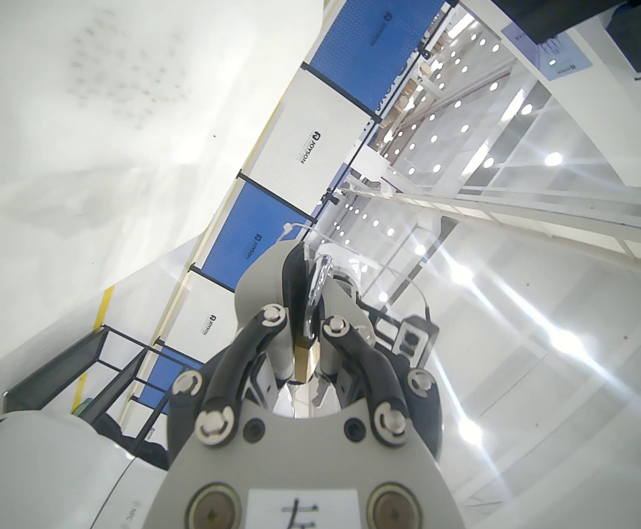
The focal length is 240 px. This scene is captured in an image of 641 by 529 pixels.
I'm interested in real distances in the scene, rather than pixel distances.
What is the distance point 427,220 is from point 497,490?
328.55 inches

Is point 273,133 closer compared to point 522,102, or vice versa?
point 273,133

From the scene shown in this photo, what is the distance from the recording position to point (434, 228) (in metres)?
9.102

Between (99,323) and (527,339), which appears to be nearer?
(99,323)

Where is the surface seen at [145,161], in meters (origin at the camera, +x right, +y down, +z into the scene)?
(-0.191, -0.120, 0.267)

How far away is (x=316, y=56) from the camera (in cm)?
268.0

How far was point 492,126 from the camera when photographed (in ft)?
23.724

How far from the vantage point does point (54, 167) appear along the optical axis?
0.167 m

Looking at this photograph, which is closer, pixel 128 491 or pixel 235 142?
pixel 128 491

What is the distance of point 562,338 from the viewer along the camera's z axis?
18.459ft

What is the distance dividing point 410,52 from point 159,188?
3.526 m

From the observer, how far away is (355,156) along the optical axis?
3.051m

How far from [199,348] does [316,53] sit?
4.894 meters

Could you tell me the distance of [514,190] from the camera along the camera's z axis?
21.909ft

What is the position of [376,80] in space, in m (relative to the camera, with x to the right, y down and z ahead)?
(0.763, -2.169, 2.732)

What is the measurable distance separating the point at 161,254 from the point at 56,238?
30.7 cm

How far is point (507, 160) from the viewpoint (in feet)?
22.890
